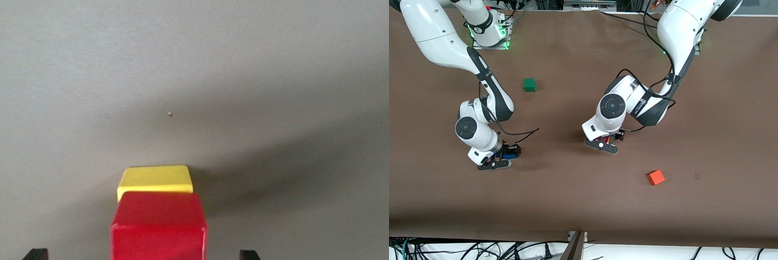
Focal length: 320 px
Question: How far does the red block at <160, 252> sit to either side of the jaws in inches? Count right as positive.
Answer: +0.3

